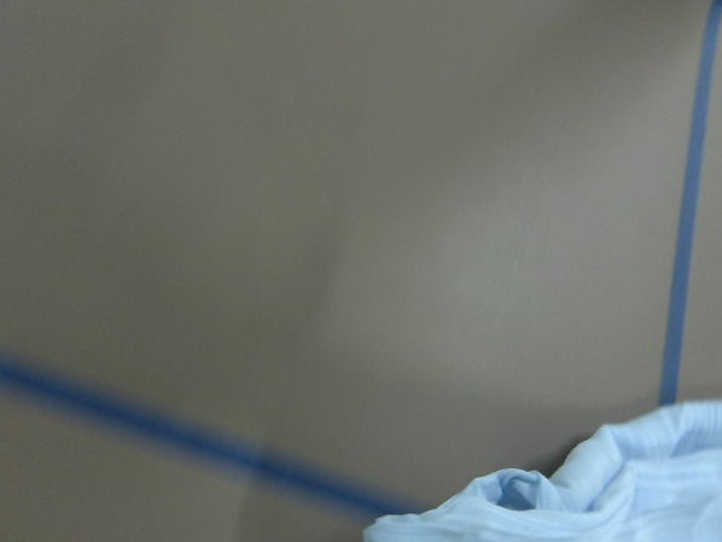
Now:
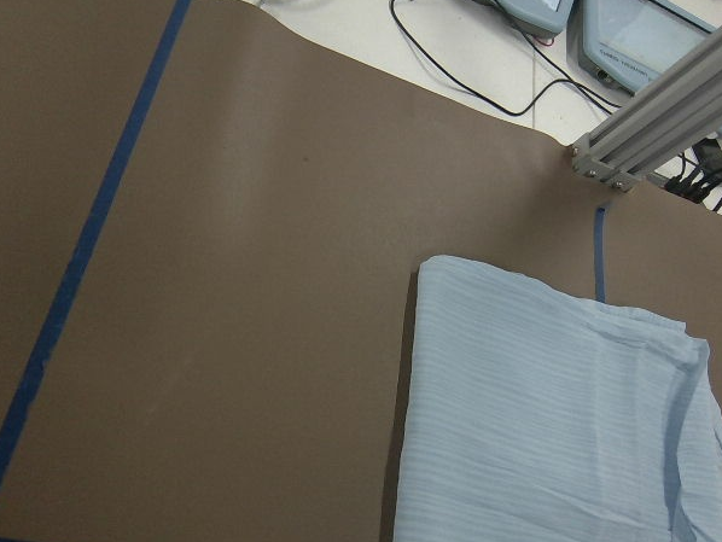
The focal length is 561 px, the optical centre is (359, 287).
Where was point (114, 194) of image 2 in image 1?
out of view
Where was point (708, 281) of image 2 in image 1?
out of view
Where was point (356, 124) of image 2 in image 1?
out of view
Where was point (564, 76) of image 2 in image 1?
out of view
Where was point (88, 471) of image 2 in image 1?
out of view
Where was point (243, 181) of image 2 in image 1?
out of view
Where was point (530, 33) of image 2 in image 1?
out of view
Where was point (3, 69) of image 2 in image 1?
out of view
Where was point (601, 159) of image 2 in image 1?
out of view
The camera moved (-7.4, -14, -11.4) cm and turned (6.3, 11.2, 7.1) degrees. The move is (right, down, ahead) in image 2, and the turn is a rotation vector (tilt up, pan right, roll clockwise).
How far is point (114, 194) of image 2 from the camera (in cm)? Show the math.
Same point in image 1: out of view, so can't triangulate
Depth: about 36.0 cm
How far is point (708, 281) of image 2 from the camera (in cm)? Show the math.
Same point in image 1: out of view, so can't triangulate
Depth: about 55.0 cm
